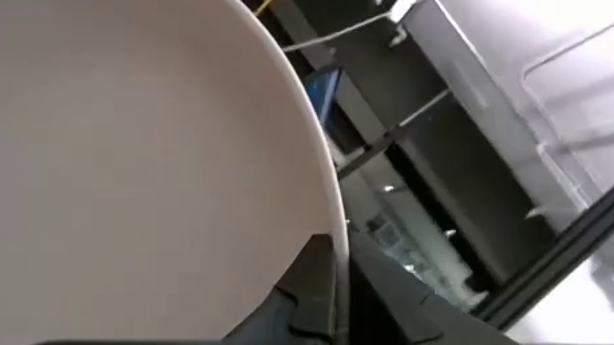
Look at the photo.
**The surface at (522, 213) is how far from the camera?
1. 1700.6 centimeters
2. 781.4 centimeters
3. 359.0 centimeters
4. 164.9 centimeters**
3

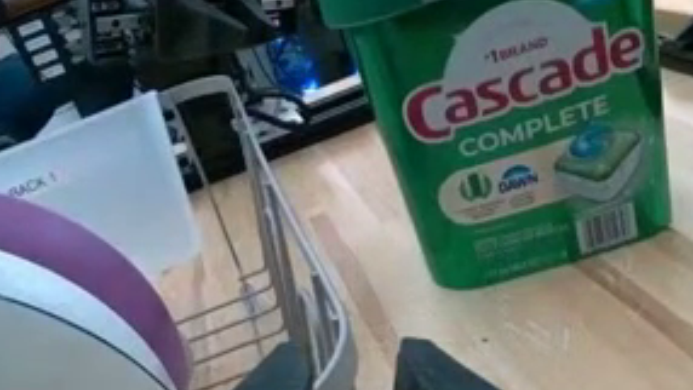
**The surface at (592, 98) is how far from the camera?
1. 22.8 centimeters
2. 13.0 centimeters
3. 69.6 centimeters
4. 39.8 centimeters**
4

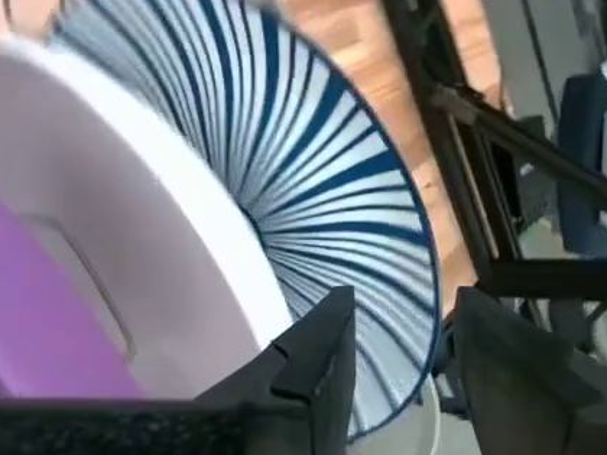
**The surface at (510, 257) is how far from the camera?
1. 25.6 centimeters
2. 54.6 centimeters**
2

